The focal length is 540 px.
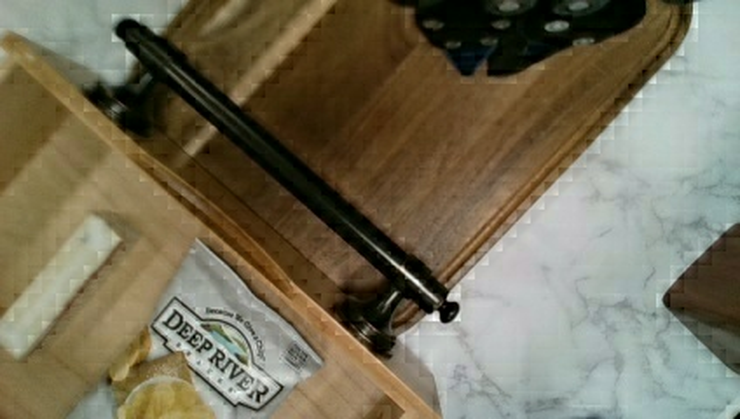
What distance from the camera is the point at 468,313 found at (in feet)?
1.412

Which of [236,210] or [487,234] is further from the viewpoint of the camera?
[487,234]

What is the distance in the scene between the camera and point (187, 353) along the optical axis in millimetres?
382

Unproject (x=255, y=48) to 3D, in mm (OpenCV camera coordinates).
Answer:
(-99, -126, 435)

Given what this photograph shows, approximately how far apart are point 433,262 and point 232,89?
0.212m

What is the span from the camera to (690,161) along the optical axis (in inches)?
16.66

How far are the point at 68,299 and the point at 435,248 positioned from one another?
27.2 centimetres

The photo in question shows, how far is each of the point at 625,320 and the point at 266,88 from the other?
34.0cm

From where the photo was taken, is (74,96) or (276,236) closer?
(74,96)

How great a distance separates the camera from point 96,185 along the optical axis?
16.69 inches

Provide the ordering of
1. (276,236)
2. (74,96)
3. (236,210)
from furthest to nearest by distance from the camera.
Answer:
(276,236) > (236,210) > (74,96)

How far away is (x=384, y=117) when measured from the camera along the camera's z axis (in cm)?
42.4

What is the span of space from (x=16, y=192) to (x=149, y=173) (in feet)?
0.565

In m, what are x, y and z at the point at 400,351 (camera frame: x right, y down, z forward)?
(0.016, 0.109, 0.397)

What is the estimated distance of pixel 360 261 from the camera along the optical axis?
1.389 feet

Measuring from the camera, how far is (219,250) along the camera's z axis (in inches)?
16.07

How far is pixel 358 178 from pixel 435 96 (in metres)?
0.088

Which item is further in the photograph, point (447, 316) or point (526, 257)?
point (526, 257)

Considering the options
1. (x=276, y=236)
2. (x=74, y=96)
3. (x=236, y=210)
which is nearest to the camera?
(x=74, y=96)

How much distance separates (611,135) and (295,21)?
26.6cm

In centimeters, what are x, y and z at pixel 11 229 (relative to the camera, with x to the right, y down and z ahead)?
(-29.1, 2.0, 42.7)

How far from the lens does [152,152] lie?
1.129 feet

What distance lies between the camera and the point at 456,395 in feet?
1.410
